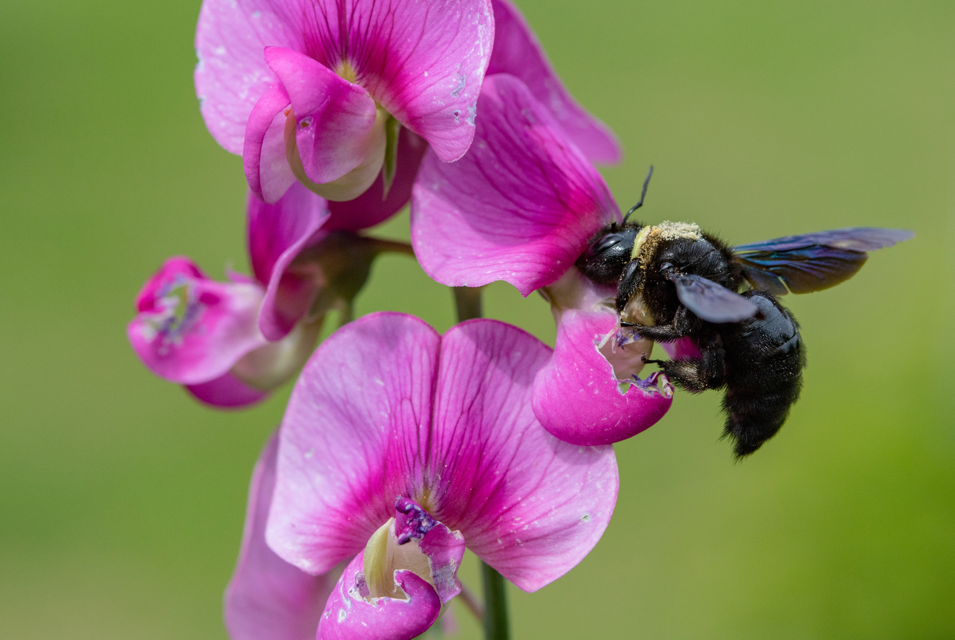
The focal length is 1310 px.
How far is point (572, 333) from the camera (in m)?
0.098
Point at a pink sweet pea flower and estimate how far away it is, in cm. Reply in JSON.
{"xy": [537, 249], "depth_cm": 9.9}
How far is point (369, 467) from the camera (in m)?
0.099
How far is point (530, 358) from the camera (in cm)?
9.7
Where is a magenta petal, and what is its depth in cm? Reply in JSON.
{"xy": [436, 451], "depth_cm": 9.9}
